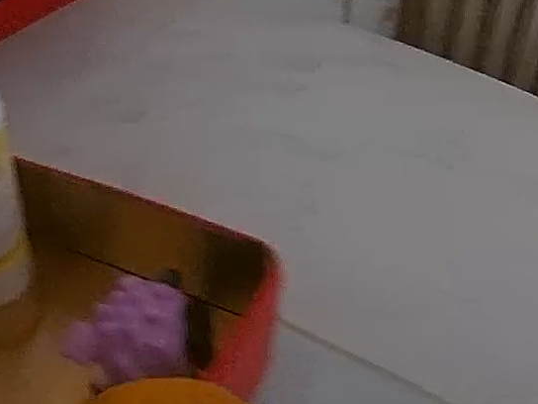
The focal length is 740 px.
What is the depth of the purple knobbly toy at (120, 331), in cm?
30.9
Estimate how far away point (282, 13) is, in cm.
60.1
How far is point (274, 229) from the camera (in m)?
0.412
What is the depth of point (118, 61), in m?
0.550
